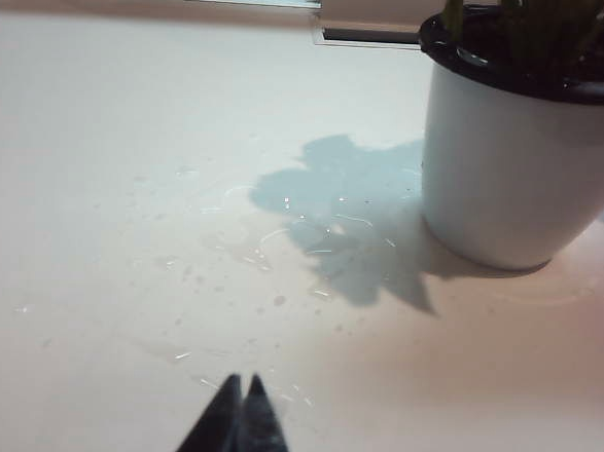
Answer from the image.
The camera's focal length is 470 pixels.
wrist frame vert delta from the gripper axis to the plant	Up by 5 centimeters
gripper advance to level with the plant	18 centimeters
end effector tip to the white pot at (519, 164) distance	19 centimeters
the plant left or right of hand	Right
